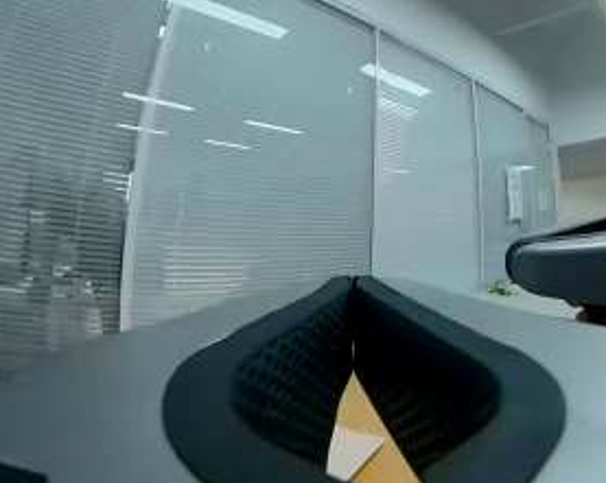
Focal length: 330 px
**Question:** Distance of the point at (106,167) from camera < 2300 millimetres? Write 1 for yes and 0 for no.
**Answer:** 1

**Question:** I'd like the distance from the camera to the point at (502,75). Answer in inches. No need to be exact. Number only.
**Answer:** 104

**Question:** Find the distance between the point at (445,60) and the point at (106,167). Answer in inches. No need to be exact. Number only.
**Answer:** 91

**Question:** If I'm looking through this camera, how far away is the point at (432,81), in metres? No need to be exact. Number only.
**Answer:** 2.02

